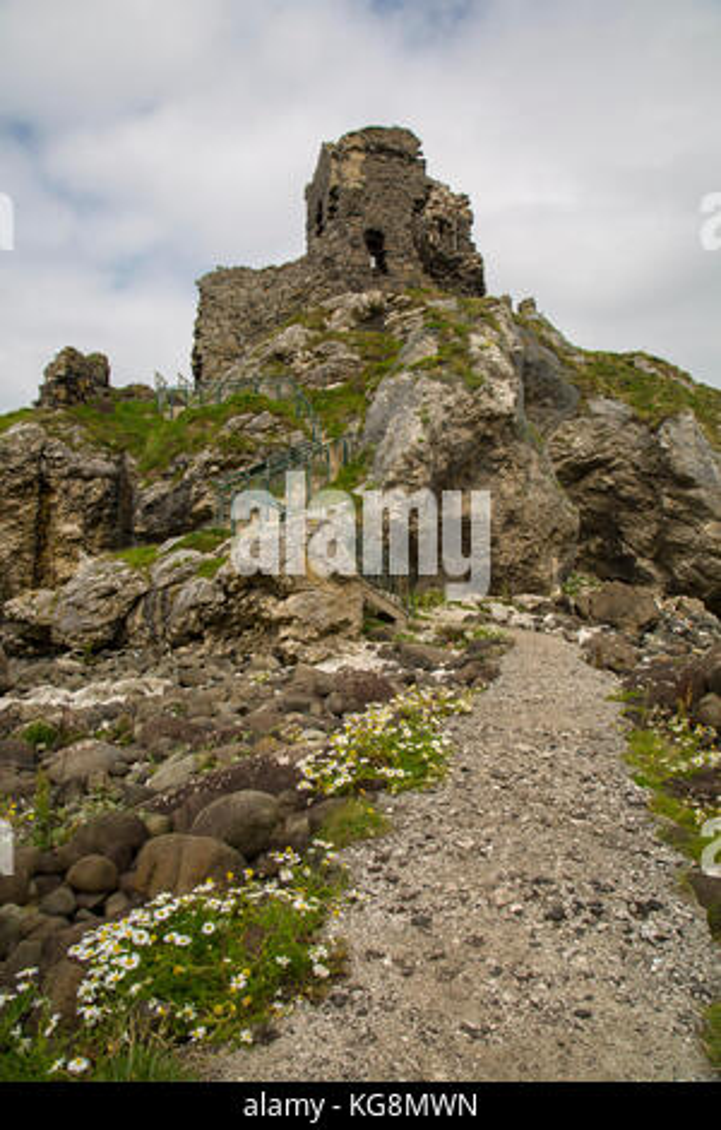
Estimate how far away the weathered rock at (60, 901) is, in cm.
424.6
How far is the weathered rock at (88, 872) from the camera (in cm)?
443.8
